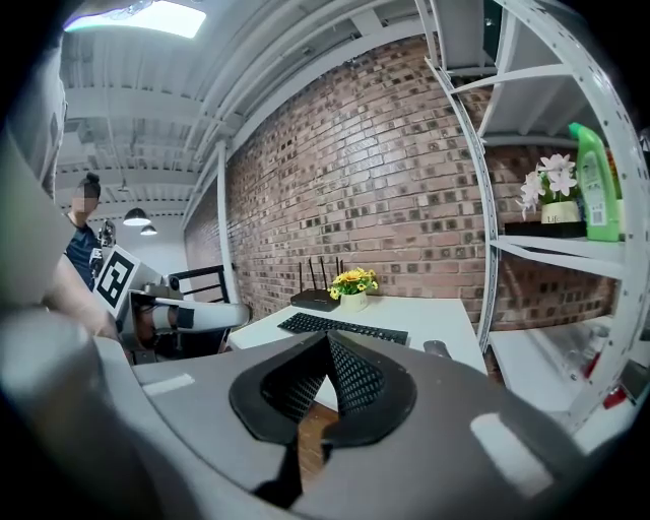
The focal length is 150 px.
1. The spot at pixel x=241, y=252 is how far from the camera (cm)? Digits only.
159.0
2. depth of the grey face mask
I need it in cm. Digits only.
Not in the image
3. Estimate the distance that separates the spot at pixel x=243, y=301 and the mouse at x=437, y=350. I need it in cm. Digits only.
197.6
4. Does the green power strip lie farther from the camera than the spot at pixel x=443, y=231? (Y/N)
Can't see any green power strip
